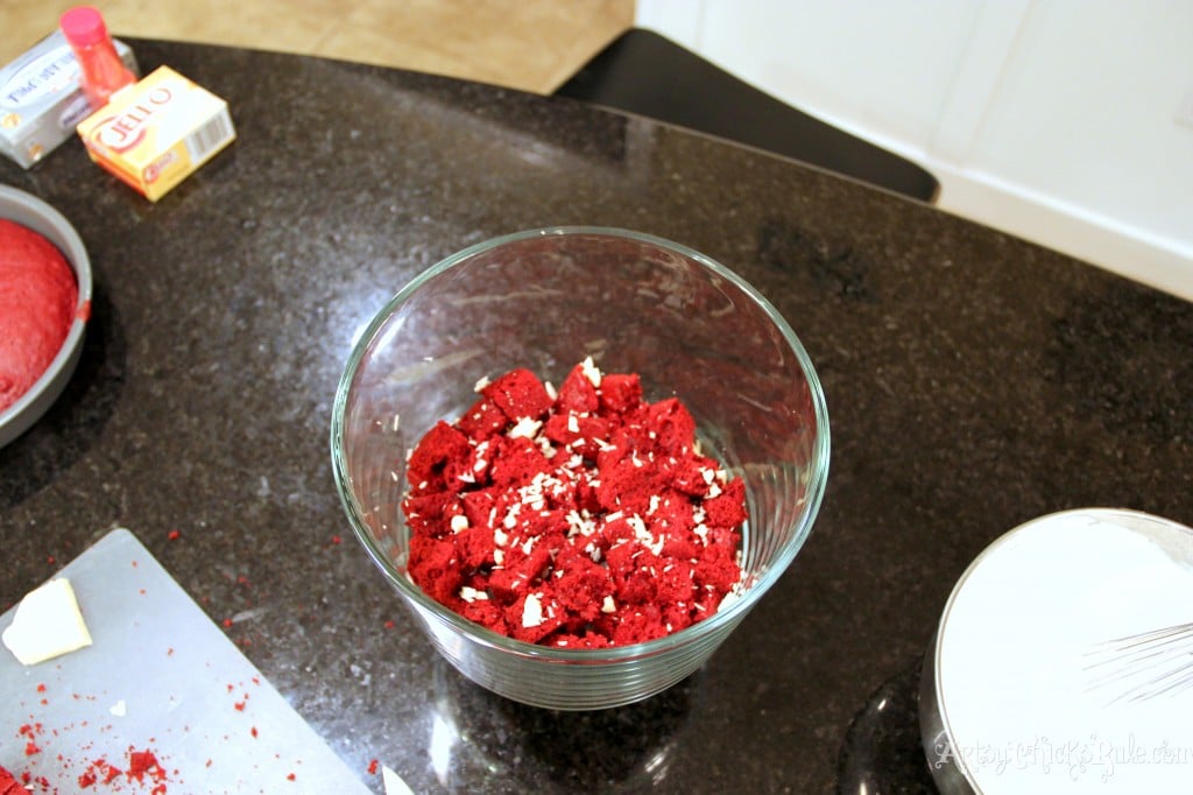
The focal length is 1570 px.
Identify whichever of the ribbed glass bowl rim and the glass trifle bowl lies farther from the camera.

The glass trifle bowl

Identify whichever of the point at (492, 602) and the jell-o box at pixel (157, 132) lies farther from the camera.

The jell-o box at pixel (157, 132)

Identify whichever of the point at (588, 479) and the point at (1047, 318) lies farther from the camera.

The point at (1047, 318)

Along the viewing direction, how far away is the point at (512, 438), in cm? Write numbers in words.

Seventy-four centimetres

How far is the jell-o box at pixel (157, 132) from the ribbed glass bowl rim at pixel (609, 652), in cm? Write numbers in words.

Forty-two centimetres

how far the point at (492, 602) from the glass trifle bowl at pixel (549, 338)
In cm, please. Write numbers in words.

Sixteen centimetres

